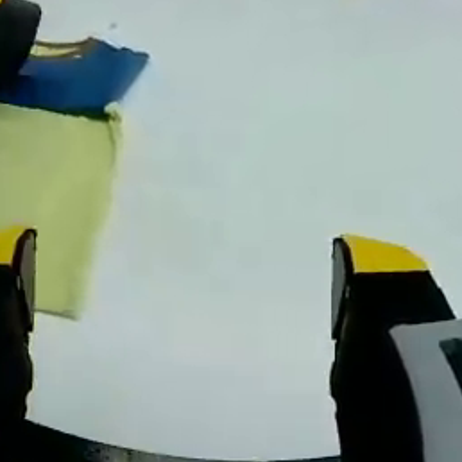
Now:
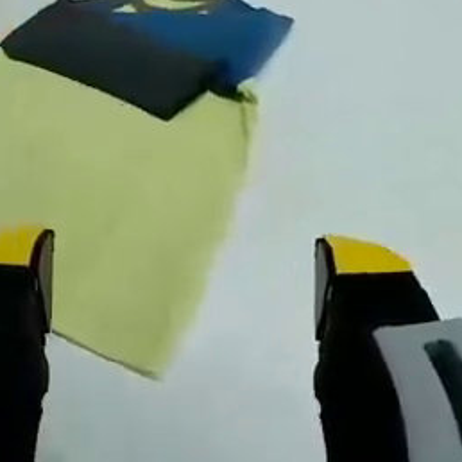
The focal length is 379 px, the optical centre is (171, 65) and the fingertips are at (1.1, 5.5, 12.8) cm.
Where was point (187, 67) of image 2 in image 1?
[65, 97]
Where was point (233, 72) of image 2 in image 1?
[101, 99]
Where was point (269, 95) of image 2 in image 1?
[130, 114]
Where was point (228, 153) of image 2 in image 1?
[101, 157]
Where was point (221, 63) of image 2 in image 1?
[91, 93]
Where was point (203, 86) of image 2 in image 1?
[78, 111]
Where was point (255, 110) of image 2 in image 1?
[119, 126]
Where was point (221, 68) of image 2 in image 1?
[91, 97]
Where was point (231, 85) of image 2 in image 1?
[100, 108]
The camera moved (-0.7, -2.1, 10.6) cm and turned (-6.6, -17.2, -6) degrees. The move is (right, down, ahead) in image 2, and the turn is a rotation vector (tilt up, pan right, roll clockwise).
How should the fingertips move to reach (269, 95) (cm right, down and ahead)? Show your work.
Same point in image 1: (130, 114)
Lens distortion: too large to triangulate
Depth ~ 34.8 cm
Right of the camera ~ 9.2 cm
Down from the camera ~ 2.9 cm
Offset = (right, down, depth) - fingertips = (9.2, 2.9, 34.8) - (1.1, 5.5, 12.8) = (8.1, -2.6, 22.0) cm
Would the fingertips close on that exact spot? no
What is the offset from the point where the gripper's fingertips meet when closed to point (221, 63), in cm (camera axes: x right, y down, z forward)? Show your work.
Same point in image 1: (91, 93)
Lens distortion: small
Corrected for the turn = (91, 93) rotated by (6.6, 17.2, 6) degrees = (206, 47)
Parallax in y = 47 - 63 = -16 px
Pixels from centre = 47 - 65 = -18 px
Depth = (focal length * move down - pixels from centre * move ahead) / parallax = (379 * (-2.1) - (-18) * 10.6) / (-16) = (-795.9 - (-190.8)) / (-16) = -605.1 / (-16) = 37.8 cm
Right of the camera = (x - centre x) * depth / focal length = (221 - 171) * 37.8 / 379 = 5.0 cm
Down from the camera = (y - centre y) * depth / focal length = (63 - 65) * 37.8 / 379 = -0.2 cm
Offset = (right, down, depth) - fingertips = (5.0, -0.2, 37.8) - (1.1, 5.5, 12.8) = (3.9, -5.7, 25.0) cm
Would the fingertips close on that exact spot? no
